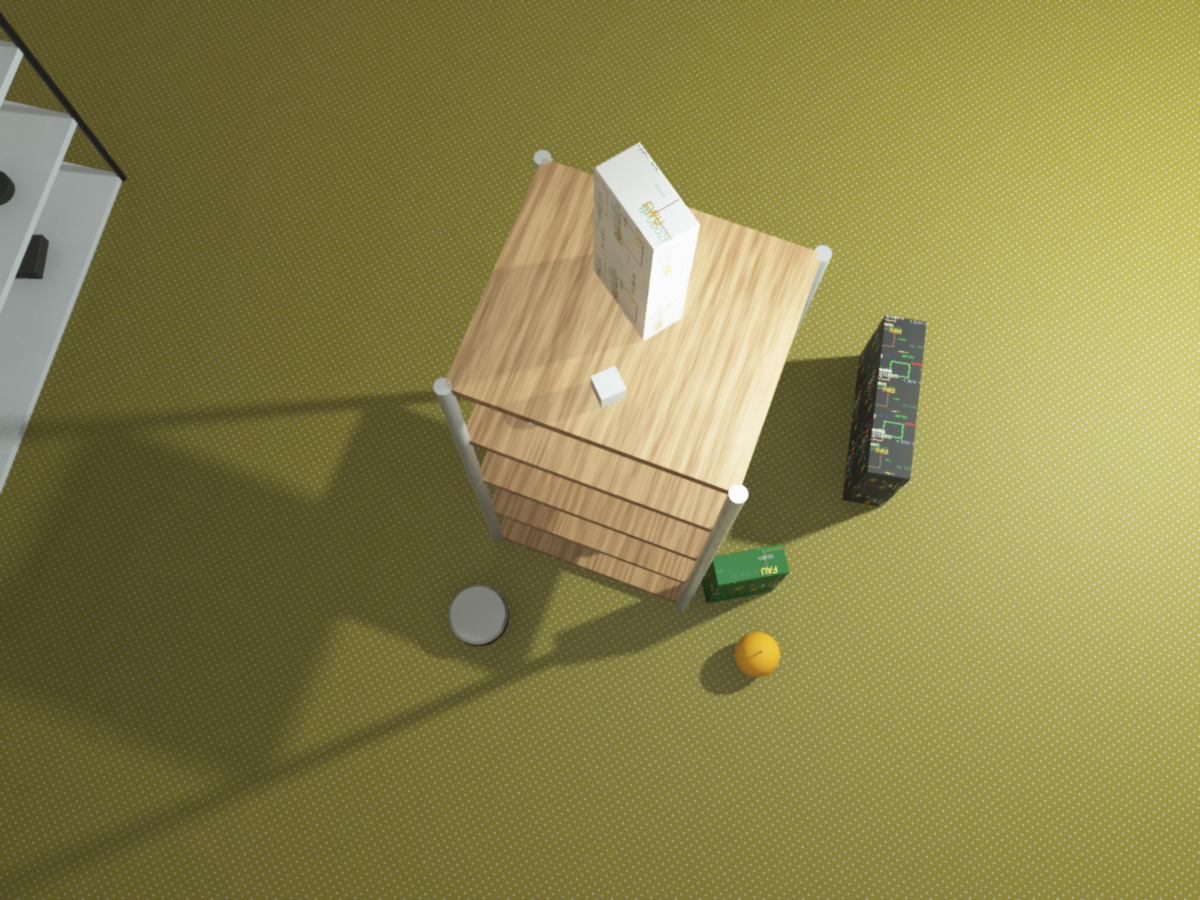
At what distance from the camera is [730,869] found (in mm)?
1570

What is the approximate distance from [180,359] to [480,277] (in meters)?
0.474

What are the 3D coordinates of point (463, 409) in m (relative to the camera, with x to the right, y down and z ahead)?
(-0.206, -0.061, 1.747)

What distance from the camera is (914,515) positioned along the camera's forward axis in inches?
67.25

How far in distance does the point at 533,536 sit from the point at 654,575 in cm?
18.4

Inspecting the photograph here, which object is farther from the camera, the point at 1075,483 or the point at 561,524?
the point at 1075,483

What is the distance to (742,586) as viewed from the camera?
1566mm

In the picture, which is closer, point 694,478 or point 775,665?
point 694,478

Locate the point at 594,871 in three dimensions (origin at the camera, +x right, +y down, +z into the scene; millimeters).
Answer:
(-7, 571, 1568)

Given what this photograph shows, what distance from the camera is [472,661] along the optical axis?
64.72 inches

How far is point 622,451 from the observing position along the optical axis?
1.037 metres

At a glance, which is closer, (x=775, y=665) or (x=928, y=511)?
(x=775, y=665)

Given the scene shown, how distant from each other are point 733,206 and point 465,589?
74.0cm

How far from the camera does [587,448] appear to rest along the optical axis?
120.7cm

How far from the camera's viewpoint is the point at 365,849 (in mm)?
1573

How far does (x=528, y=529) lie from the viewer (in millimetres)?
1682

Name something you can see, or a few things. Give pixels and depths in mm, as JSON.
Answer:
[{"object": "cube", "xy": [608, 387], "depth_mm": 1028}]

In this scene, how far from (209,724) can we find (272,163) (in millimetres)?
878
